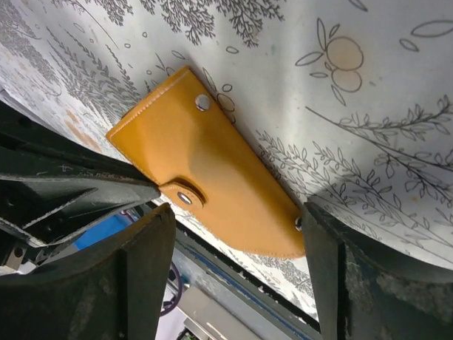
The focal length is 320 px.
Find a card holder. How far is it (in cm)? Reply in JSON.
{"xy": [175, 136], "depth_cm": 14.6}
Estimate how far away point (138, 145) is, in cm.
16.3
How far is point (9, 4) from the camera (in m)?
0.220
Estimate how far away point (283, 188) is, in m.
0.155
